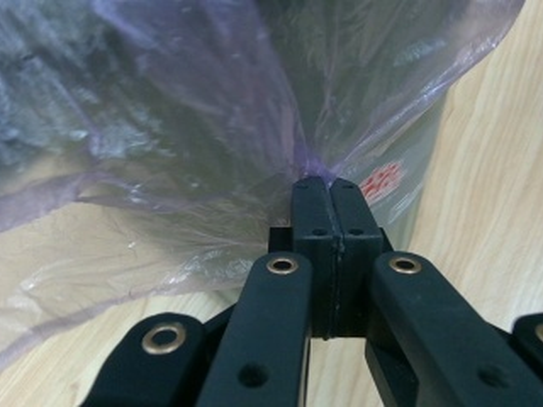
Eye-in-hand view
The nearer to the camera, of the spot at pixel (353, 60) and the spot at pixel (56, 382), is the spot at pixel (353, 60).
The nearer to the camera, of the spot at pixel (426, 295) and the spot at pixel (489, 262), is the spot at pixel (426, 295).
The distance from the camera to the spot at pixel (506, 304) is 19.5 centimetres.
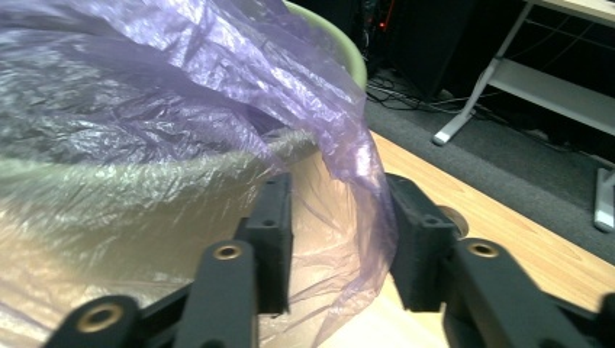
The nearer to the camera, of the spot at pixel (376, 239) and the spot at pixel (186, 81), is the spot at pixel (376, 239).
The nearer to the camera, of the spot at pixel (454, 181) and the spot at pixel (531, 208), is the spot at pixel (454, 181).
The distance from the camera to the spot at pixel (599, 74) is 149.5 centimetres.
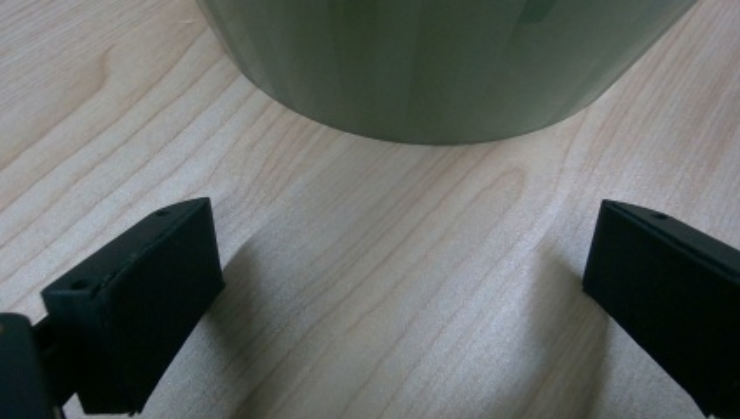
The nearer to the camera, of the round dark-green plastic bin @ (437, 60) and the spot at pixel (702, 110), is the round dark-green plastic bin @ (437, 60).
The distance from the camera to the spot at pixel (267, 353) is 9.0 centimetres.
